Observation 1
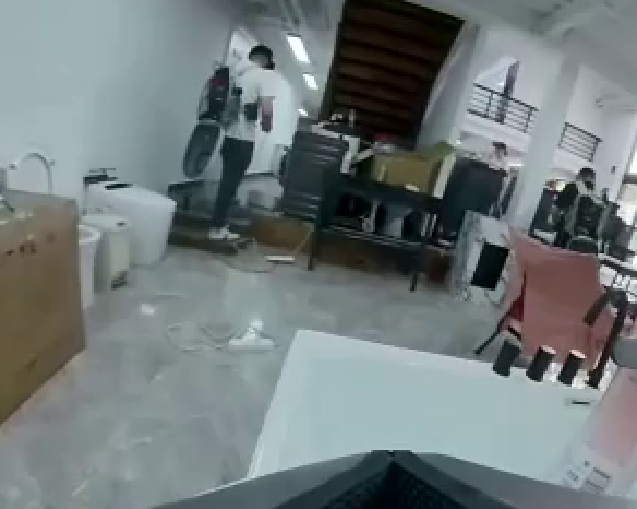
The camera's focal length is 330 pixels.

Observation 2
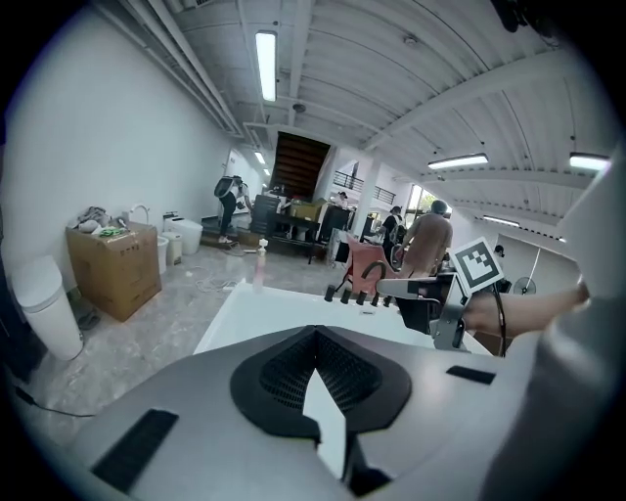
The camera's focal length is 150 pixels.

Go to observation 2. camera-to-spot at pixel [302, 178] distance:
14 ft
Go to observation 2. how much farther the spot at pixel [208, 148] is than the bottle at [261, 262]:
6 ft
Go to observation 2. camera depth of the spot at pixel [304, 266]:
9 ft
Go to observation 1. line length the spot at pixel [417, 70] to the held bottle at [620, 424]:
15 ft
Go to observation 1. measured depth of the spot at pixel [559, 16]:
7 ft
